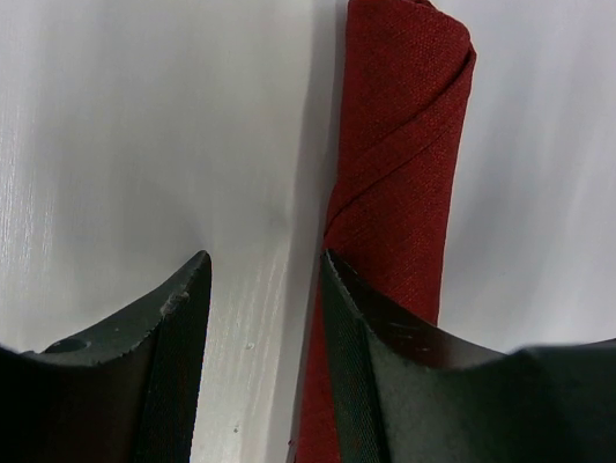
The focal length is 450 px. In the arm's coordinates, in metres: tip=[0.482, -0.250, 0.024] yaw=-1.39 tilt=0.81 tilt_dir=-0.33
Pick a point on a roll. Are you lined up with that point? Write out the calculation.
Roll: pixel (405, 117)
Going straight down, the gripper lands at: (249, 248)
Offset right in the picture ≈ 0.038 m
Offset up in the picture ≈ 0.045 m
Picture right, in the arm's axes = (cos(yaw), sin(yaw)) = (cos(-1.39), sin(-1.39)) = (0.180, -0.984)
Picture up, in the arm's axes = (-sin(yaw), cos(yaw)) = (0.984, 0.180)
Move = offset right × picture right + offset up × picture up = 0.038 × (0.180, -0.984) + 0.045 × (0.984, 0.180) = (0.051, -0.029) m
Target = tip + move = (0.482, -0.250) + (0.051, -0.029) = (0.533, -0.279) m
Length of the move = √(0.051² + (-0.029)²) = 0.059 m
Lined up (within 0.02 m)? 0.059 ≥ 0.02, so no
